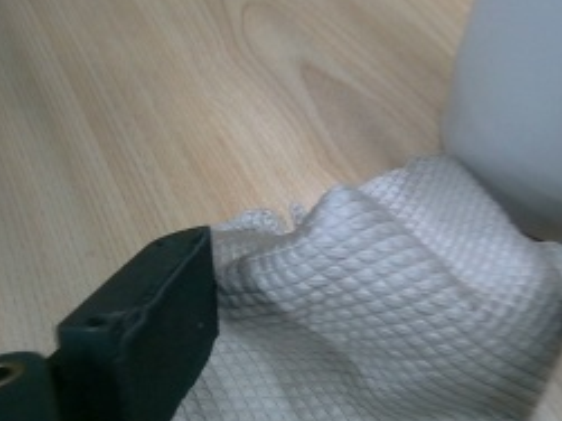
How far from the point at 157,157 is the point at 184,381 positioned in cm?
10.3

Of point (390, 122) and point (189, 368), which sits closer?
point (189, 368)

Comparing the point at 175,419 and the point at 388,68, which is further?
the point at 388,68

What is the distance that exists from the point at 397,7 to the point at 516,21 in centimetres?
10.1

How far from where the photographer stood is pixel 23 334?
144 millimetres

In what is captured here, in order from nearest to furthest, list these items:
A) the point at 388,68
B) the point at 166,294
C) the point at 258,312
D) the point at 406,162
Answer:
the point at 166,294 → the point at 258,312 → the point at 406,162 → the point at 388,68

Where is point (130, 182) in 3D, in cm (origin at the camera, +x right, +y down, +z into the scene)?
(-4.7, -0.9, 16.5)

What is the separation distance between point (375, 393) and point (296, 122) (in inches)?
4.13

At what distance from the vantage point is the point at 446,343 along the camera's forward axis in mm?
82

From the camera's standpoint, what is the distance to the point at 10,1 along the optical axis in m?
0.216

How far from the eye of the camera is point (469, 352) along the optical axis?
0.082 meters

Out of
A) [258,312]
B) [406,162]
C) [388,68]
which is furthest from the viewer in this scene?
[388,68]

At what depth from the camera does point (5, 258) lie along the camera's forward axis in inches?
6.17

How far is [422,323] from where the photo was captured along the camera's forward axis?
0.083 meters

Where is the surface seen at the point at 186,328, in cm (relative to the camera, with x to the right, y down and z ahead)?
(-1.5, 1.9, 8.0)

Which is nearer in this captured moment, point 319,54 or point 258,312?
point 258,312

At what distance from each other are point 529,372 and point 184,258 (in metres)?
0.065

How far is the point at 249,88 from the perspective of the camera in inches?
7.08

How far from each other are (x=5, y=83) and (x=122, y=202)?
72 millimetres

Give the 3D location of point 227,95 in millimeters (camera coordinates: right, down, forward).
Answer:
(-18, -41, 180)

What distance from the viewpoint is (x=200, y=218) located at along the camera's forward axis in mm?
156

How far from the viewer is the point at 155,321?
7.1cm

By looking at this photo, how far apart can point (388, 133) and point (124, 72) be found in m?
0.100
